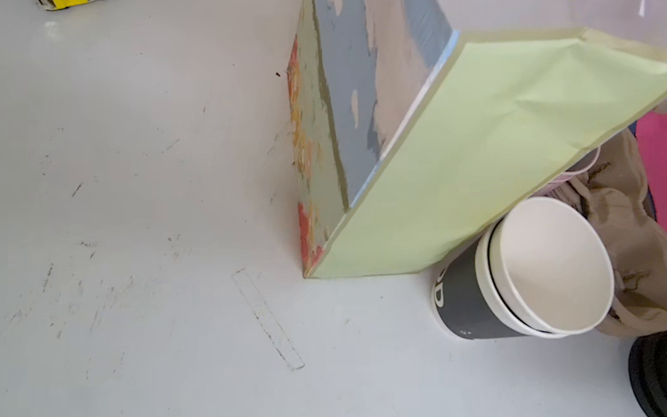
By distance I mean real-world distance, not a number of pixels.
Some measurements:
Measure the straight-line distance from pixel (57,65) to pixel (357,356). Best guess: 35.4 centimetres.
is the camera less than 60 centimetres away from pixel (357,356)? yes
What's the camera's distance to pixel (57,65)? 38.3 centimetres.
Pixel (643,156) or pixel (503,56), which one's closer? Should be pixel (503,56).
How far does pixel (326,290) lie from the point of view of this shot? The depth is 36.7 centimetres.
